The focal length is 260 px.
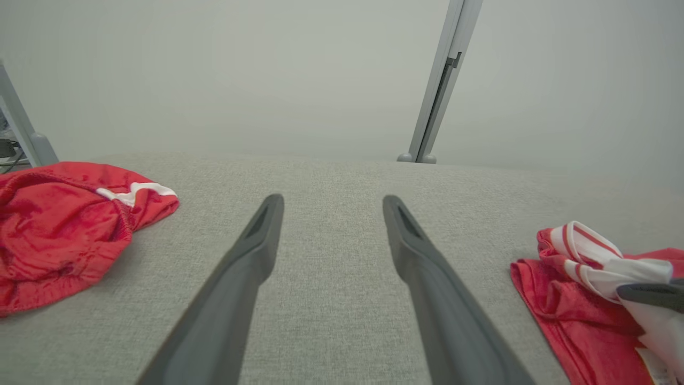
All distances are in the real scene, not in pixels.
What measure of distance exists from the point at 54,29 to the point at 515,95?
1.065 meters

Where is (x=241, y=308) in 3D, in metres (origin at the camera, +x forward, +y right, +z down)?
(0.066, -0.025, 0.032)

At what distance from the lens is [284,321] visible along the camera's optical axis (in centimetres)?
18.4

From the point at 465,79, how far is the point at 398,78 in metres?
0.164

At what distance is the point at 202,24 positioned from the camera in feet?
1.742

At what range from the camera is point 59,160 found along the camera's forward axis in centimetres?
68.4

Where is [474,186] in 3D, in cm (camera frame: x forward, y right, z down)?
(37.3, 19.2, 0.2)

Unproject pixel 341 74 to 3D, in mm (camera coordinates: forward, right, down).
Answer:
(603, 2, -257)

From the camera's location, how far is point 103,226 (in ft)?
0.662

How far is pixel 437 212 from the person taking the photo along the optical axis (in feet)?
0.994

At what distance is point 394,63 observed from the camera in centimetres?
59.4

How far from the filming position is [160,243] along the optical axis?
0.759 ft

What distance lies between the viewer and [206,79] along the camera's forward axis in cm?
59.3

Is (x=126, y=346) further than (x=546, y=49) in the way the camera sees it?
No

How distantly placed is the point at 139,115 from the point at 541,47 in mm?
975

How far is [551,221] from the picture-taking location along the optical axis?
30.9 centimetres

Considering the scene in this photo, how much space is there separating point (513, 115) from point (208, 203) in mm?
749

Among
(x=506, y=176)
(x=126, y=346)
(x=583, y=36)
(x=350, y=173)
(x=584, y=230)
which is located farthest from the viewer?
(x=583, y=36)

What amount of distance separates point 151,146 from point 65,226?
21.52 inches

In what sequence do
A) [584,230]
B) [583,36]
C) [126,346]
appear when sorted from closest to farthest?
[126,346], [584,230], [583,36]

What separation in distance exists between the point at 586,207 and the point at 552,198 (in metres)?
0.044

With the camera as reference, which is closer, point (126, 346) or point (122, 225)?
point (126, 346)

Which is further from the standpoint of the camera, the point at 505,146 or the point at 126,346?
the point at 505,146
